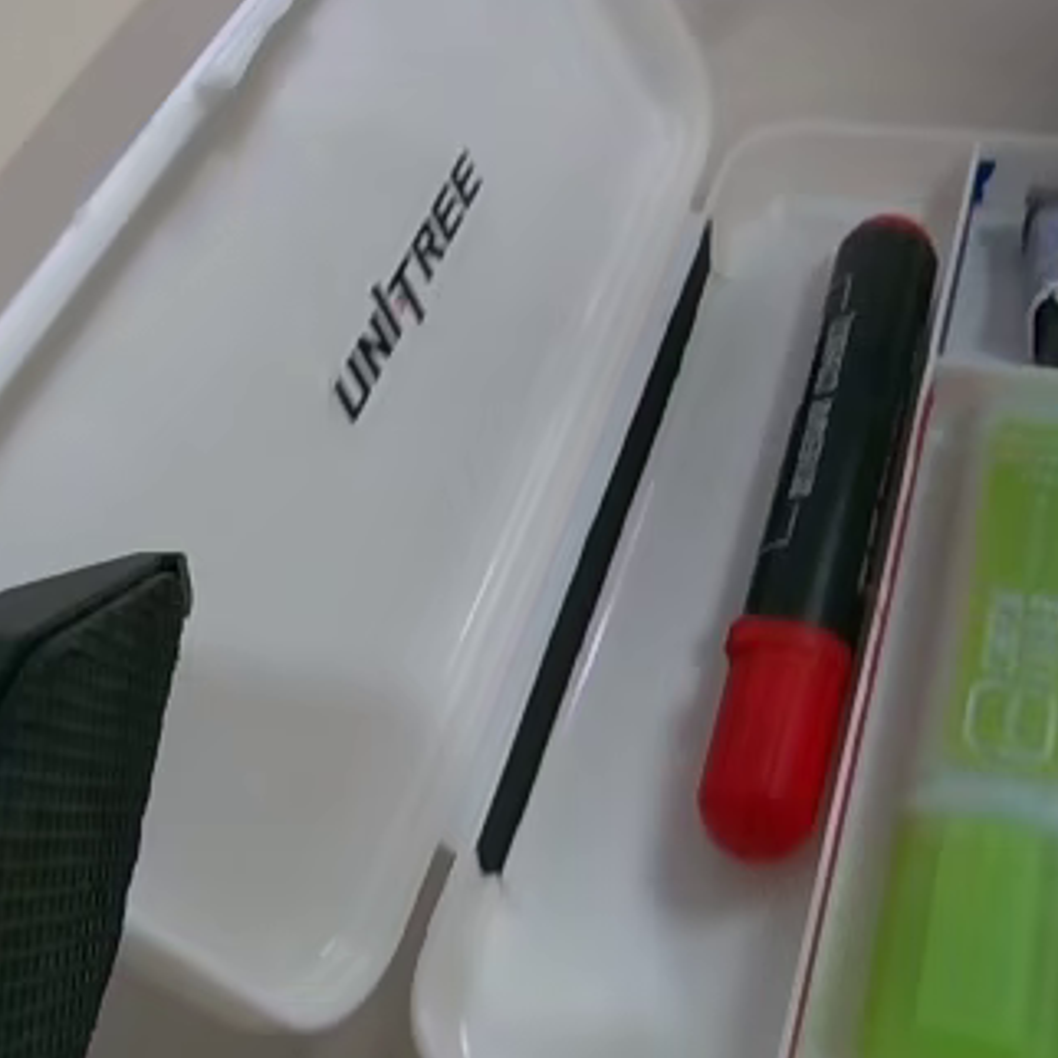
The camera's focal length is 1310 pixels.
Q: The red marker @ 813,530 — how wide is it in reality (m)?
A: 0.017
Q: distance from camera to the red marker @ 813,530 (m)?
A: 0.208
